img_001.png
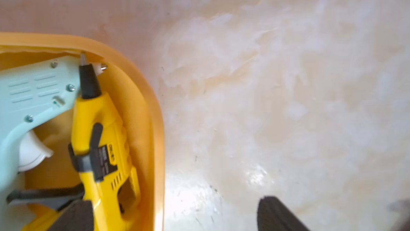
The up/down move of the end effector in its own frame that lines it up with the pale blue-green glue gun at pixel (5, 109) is 0.004 m up.
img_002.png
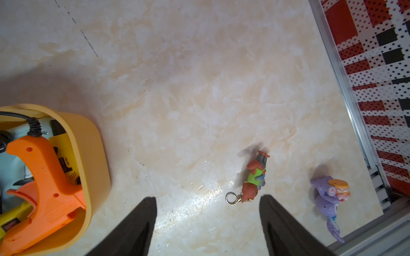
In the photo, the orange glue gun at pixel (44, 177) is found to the left of the gripper.
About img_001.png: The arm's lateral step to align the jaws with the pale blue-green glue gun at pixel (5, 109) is 0.111 m left.
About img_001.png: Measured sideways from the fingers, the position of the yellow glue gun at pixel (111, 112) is 0.042 m left.
